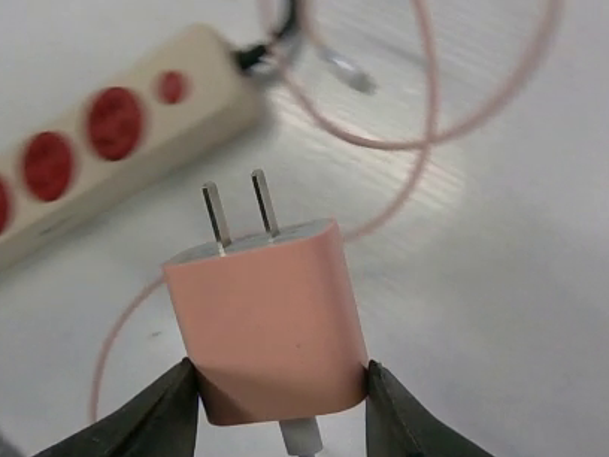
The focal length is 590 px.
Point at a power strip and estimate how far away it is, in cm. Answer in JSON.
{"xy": [185, 99], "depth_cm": 27.6}
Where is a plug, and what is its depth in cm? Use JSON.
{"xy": [264, 300], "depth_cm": 13.3}
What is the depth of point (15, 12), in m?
0.344
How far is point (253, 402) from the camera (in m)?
0.141
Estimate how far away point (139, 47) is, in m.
0.317
